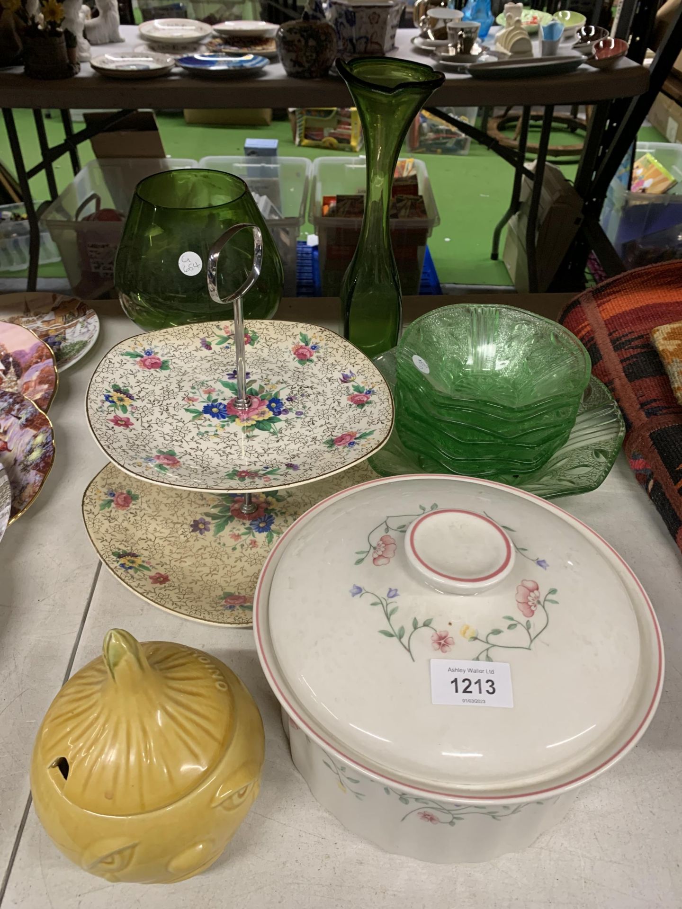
the tall green glass vase located at column 383, row 142 estimated length: 24.0 cm
breadth of the white lidded tureen: 22.6 cm
nearest pick (the tall green glass vase located at column 383, row 142, the white lidded tureen): the white lidded tureen
